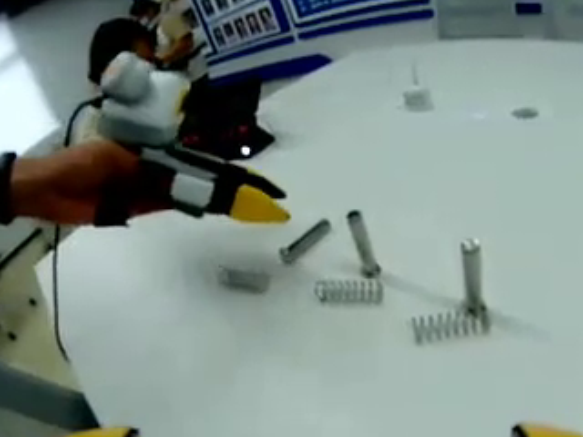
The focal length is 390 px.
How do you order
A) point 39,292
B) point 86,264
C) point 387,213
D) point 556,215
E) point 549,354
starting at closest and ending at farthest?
point 549,354
point 556,215
point 387,213
point 86,264
point 39,292

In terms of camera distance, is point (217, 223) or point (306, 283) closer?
point (306, 283)

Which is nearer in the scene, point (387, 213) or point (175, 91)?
point (175, 91)

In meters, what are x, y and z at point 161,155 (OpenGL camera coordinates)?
(-0.105, 0.052, -0.295)

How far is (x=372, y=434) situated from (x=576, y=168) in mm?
329

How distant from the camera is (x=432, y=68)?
762 millimetres

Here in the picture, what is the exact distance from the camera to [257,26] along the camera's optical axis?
3010 mm

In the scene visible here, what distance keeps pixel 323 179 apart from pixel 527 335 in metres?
0.32

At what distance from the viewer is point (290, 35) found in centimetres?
285.3

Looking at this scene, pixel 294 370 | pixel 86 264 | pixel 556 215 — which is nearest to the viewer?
pixel 294 370

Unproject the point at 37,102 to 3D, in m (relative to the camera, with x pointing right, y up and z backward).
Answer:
(-2.866, 1.351, -3.480)

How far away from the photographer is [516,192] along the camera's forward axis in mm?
318

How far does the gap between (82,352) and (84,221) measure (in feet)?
0.51

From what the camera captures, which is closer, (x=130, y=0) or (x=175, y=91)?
(x=175, y=91)

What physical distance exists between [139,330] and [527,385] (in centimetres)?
33.7

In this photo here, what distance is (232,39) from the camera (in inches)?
130.24

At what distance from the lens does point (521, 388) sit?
17.2cm

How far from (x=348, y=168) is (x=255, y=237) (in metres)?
0.15

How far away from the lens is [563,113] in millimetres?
415

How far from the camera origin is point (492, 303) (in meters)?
0.23

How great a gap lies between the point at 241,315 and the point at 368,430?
0.16m

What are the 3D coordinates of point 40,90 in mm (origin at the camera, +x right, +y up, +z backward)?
(-2840, 1499, -3482)

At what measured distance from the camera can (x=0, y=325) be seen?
2.25m
